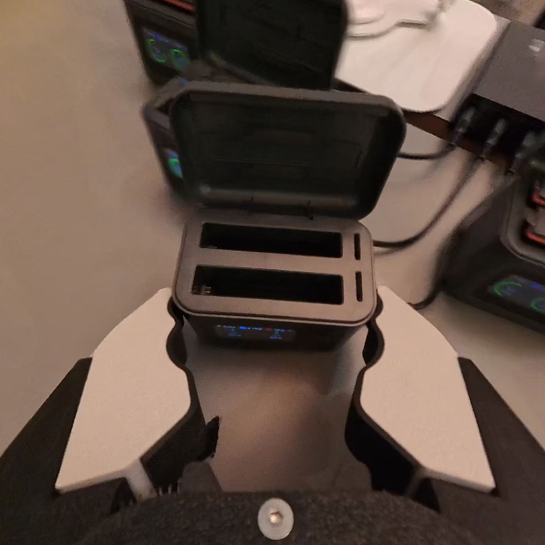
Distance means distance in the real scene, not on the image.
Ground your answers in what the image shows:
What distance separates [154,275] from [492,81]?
0.814ft

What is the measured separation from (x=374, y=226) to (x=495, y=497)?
154 millimetres

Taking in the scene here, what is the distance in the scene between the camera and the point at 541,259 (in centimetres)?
12.3

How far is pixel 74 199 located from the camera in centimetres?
18.9

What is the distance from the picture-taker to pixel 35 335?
0.149m

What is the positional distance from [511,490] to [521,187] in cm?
13.4

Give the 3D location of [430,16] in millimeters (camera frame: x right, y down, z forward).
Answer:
(133, -210, 279)

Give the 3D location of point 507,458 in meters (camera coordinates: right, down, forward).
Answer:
(0.048, 0.039, 0.057)

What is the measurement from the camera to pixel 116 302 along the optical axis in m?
0.159

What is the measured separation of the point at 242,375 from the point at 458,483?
10.4 centimetres

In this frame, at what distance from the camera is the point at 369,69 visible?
252mm

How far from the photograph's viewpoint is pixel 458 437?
6.2cm

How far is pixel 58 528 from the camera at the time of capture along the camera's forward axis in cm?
4.7

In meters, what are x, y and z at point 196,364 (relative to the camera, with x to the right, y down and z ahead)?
(-0.037, 0.047, 0.145)

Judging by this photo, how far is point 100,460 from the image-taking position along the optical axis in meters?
0.058

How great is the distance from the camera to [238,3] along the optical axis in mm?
148

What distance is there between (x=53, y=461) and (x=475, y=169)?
248mm
